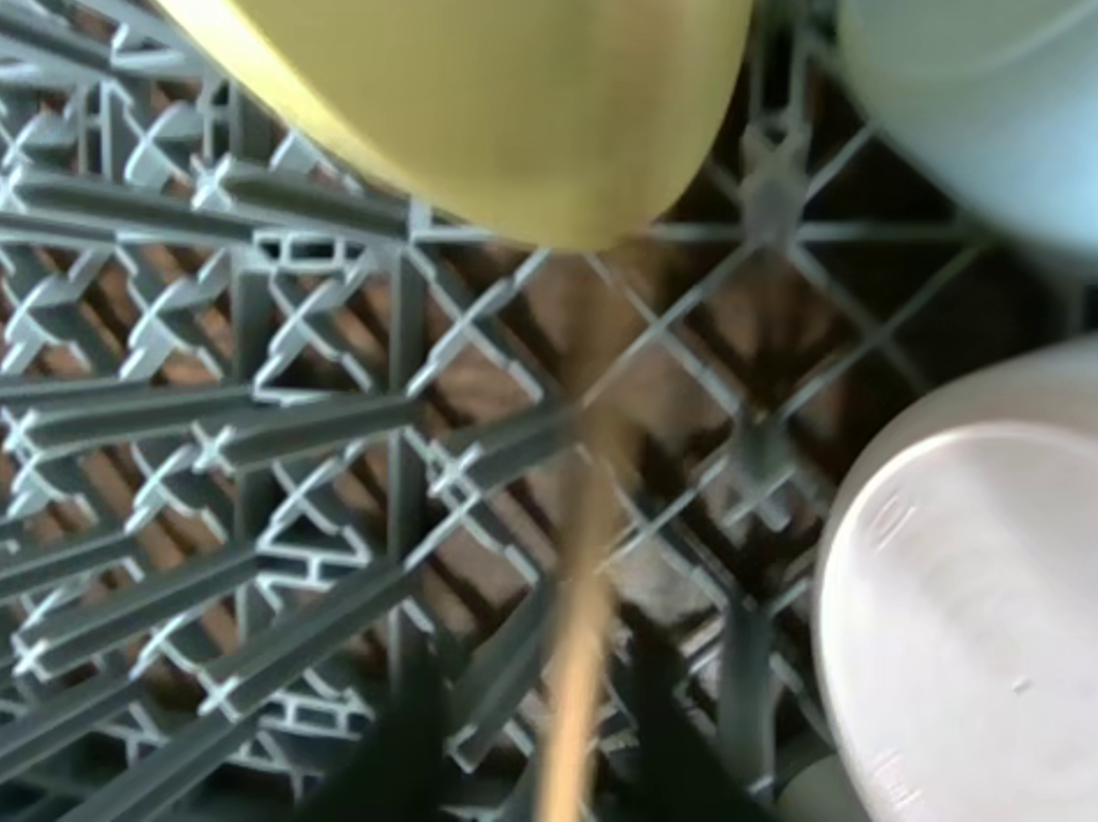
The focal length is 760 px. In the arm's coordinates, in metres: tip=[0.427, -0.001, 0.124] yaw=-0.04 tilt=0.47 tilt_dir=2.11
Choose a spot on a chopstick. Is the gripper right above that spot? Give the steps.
Chopstick: at (582, 614)
Spot straight below the gripper: (649, 499)
Offset right in the picture ≈ -0.018 m
Offset up in the picture ≈ -0.033 m
Picture right, in the arm's axes = (cos(yaw), sin(yaw)) = (cos(-0.04), sin(-0.04)) = (0.999, -0.040)
Picture up, in the arm's axes = (-sin(yaw), cos(yaw)) = (0.040, 0.999)
Move = offset right * picture right + offset up * picture up = -0.018 * (0.999, -0.040) + (-0.033) * (0.040, 0.999) = (-0.019, -0.032) m
Goal = tip + move = (0.427, -0.001) + (-0.019, -0.032) = (0.408, -0.033) m
Length of the move = sqrt((-0.019)^2 + (-0.032)^2) = 0.037 m
Lined up (within 0.02 m)? 0.037 >= 0.02, so no
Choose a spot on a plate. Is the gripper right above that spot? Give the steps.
Plate: at (487, 82)
Spot straight below the gripper: (649, 499)
Offset right in the picture ≈ -0.008 m
Offset up in the picture ≈ 0.075 m
Picture right, in the arm's axes = (cos(yaw), sin(yaw)) = (cos(-0.04), sin(-0.04)) = (0.999, -0.040)
Picture up, in the arm's axes = (-sin(yaw), cos(yaw)) = (0.040, 0.999)
Move = offset right * picture right + offset up * picture up = -0.008 * (0.999, -0.040) + 0.075 * (0.040, 0.999) = (-0.005, 0.075) m
Goal = tip + move = (0.427, -0.001) + (-0.005, 0.075) = (0.422, 0.074) m
Length of the move = sqrt((-0.005)^2 + 0.075^2) = 0.075 m
Lined up (within 0.02 m)? 0.075 >= 0.02, so no
